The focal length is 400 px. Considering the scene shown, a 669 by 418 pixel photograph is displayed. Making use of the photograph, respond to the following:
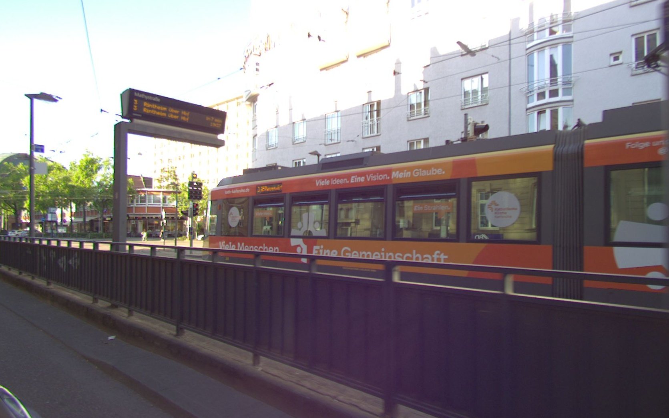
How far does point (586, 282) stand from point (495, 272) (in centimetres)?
147

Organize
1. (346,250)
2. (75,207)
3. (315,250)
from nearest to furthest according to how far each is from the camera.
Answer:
(346,250) → (315,250) → (75,207)

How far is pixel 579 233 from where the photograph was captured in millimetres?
6532

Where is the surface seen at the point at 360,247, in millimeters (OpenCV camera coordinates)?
(641, 905, 9573)

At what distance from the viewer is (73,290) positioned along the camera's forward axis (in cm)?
738

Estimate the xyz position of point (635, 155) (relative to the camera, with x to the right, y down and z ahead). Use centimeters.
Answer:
(463, -80, 603)

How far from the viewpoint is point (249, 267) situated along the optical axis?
1254 cm

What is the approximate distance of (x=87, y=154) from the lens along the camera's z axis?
73.5 metres

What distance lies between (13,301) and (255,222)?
6.05 m

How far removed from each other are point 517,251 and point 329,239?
4.65 m

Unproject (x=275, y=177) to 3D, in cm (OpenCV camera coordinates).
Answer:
(-177, -90, 1221)

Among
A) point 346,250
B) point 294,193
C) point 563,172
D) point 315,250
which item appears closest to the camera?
point 563,172

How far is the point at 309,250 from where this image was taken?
10.7 meters

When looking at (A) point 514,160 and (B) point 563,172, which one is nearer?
(B) point 563,172

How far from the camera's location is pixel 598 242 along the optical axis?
249 inches

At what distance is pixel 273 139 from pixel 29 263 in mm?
23613

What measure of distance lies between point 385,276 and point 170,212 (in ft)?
219

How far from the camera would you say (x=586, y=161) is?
259 inches

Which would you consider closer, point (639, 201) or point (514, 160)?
point (639, 201)

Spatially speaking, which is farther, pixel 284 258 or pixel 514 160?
pixel 284 258

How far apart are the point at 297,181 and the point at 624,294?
7879mm

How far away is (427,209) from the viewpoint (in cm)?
840

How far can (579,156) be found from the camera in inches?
262
